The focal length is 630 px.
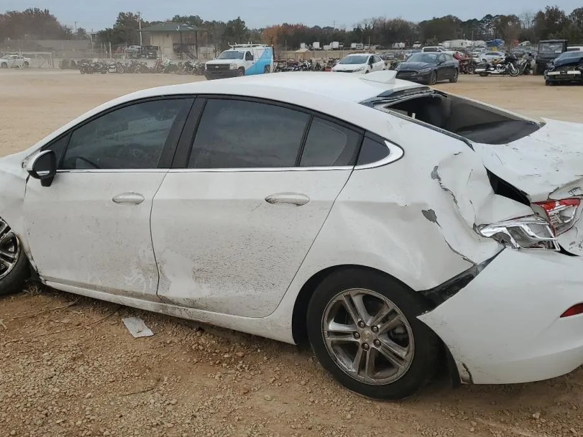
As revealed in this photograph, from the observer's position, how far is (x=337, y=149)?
3187mm

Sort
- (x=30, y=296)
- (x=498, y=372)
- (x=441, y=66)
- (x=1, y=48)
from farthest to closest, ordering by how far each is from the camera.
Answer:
(x=1, y=48) > (x=441, y=66) > (x=30, y=296) > (x=498, y=372)

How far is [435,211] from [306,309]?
92cm

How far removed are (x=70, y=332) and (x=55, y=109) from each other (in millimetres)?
16915

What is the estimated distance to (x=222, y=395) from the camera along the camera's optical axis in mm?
3308

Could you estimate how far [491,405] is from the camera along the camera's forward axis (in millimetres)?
3171

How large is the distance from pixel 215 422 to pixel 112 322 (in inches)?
55.7

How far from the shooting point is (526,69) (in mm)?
40434

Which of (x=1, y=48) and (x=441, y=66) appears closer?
(x=441, y=66)

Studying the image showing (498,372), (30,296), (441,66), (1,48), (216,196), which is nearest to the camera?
(498,372)

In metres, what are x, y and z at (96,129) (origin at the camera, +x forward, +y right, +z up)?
(4.07, -1.26, 0.57)

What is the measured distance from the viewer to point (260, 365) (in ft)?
11.9

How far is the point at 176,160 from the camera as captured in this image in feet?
12.0

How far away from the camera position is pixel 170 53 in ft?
229

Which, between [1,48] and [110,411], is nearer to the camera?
[110,411]

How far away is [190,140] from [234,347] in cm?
127

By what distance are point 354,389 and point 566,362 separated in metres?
1.02

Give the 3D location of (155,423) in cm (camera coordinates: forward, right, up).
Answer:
(306, -67, -101)

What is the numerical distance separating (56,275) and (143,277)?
817 millimetres

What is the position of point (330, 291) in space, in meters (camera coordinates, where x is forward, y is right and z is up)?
(3.12, 0.19, -0.36)

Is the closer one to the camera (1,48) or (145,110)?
(145,110)

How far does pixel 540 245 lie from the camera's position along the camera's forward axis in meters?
2.79

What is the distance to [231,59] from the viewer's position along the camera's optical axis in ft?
115
